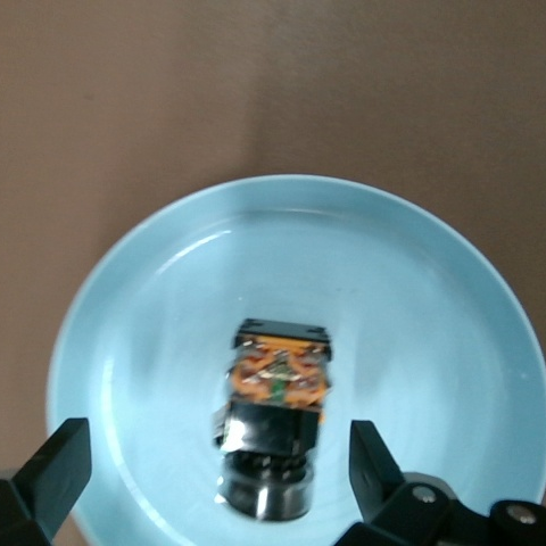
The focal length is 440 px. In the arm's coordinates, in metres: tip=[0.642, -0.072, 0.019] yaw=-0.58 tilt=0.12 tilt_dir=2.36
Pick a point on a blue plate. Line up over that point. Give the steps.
Blue plate: pixel (438, 358)
Where the gripper would land: (220, 444)
Offset right in the picture ≈ 0.083 m
Offset up in the picture ≈ 0.029 m
Picture right, in the arm's axes = (cos(yaw), sin(yaw)) = (cos(-0.58), sin(-0.58)) = (0.836, -0.548)
Picture up, in the arm's axes = (-sin(yaw), cos(yaw)) = (0.548, 0.836)
Move = offset right × picture right + offset up × picture up = 0.083 × (0.836, -0.548) + 0.029 × (0.548, 0.836) = (0.085, -0.021) m
Goal = tip + move = (0.642, -0.072) + (0.085, -0.021) = (0.727, -0.093) m
Length of the move = √(0.085² + (-0.021)²) = 0.088 m
Already lined up (within 0.02 m)? 0.088 ≥ 0.02, so no
